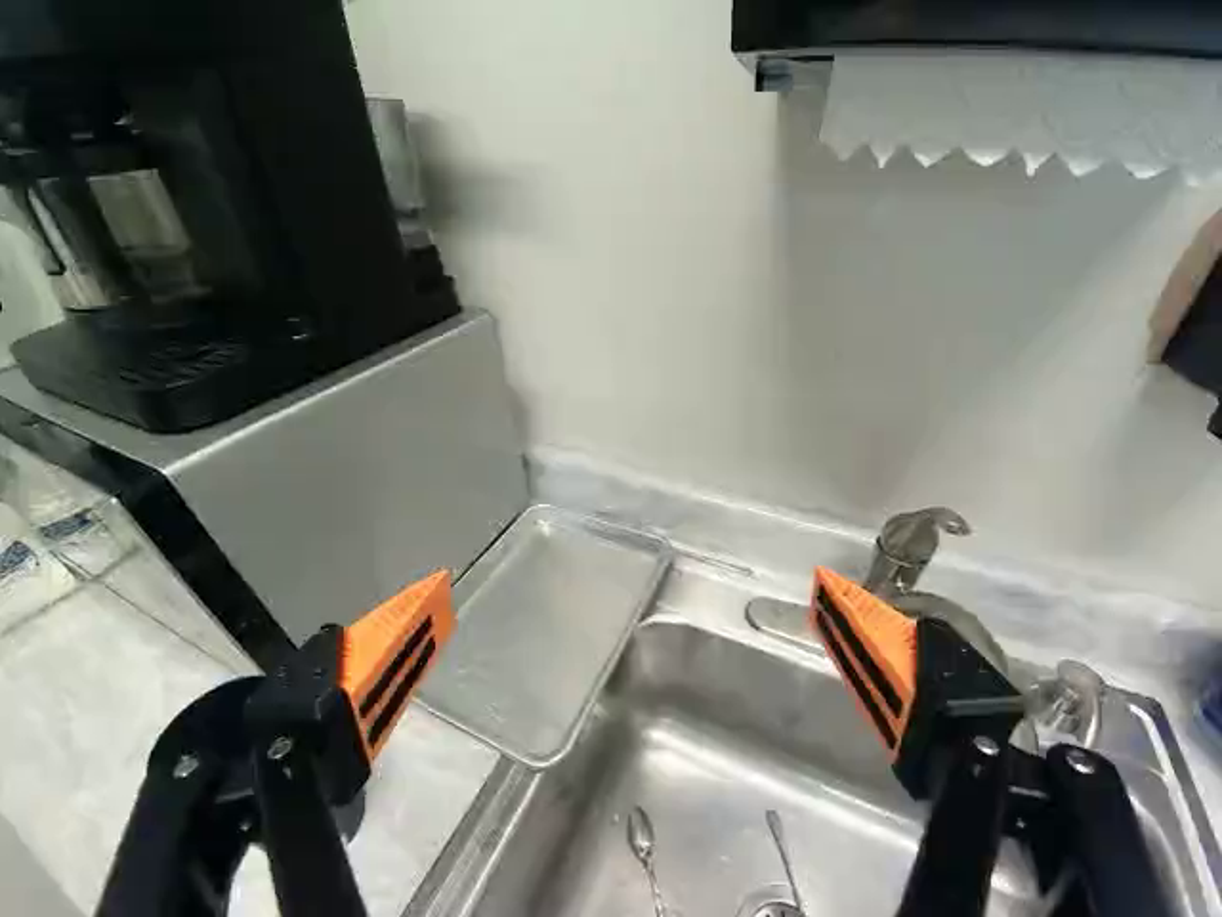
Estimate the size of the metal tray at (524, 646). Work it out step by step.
Physical size ~ 31.8 cm
Edge pixels: (476, 736), (593, 519)
Size in the image = sqrt((593 - 476)**2 + (736 - 519)**2) = 247 px
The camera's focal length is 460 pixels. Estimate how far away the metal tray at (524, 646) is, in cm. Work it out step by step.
Depth = focal length * physical size / size in the image = 460 * 31.8 / 247 = 59.2 cm
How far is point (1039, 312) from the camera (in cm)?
38.8
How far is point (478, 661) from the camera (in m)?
0.522
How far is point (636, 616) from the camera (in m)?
0.556
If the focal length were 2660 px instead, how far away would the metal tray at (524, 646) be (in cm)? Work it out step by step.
Depth = focal length * physical size / size in the image = 2660 * 31.8 / 247 = 342.5 cm
